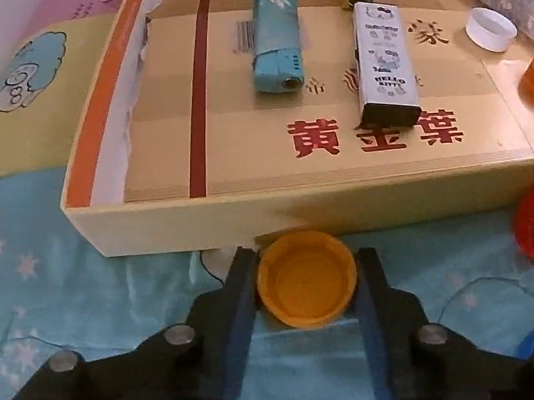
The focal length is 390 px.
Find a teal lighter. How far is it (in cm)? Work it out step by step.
Location: (274, 39)
Opposite edges: (251, 35), (299, 34)
Apparent size = √((299 - 251)² + (35 - 34)²) = 48 px
True size ≈ 2.2 cm
Distance = focal length × true size / apparent size = 390 × 2.2 / 48 = 17.9 cm
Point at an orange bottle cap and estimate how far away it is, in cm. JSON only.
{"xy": [306, 281], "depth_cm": 11.7}
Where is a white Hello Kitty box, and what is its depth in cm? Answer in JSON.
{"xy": [384, 61], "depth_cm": 17.0}
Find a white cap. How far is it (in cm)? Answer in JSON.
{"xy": [490, 29], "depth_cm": 19.8}
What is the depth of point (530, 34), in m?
0.22
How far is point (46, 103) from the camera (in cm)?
17.0
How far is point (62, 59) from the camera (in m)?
0.19
